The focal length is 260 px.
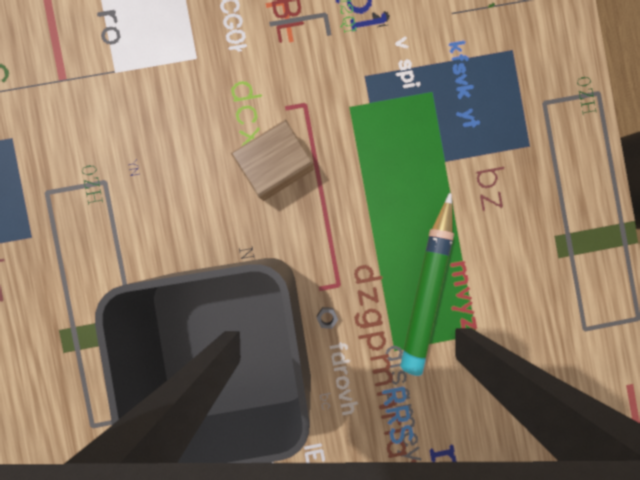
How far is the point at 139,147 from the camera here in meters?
0.182

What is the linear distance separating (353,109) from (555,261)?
0.180m

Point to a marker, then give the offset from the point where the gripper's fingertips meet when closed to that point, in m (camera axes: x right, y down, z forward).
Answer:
(428,292), offset (0.058, -0.015, 0.046)

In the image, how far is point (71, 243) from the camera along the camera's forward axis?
0.181 metres

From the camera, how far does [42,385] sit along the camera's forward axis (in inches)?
7.13

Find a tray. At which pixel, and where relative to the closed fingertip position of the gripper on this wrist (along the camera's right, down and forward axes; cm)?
(186, 326), offset (-10.5, 1.0, 5.4)

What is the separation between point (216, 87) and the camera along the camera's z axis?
182 mm

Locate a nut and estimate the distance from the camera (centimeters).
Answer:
[331, 322], 18.0 centimeters

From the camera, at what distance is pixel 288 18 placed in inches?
7.21

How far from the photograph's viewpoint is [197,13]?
18.2 cm

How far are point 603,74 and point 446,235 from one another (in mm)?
168

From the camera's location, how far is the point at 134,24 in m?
0.181

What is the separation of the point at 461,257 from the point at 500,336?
6.3cm

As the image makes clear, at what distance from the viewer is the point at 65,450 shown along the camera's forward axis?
18.2cm

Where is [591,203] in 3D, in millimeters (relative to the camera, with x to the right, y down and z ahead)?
(195, -26, 188)

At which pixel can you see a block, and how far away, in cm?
(273, 160), 16.3 cm

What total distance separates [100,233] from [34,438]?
14.9 cm

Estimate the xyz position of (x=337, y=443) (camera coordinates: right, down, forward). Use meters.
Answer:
(0.012, 0.144, 0.185)
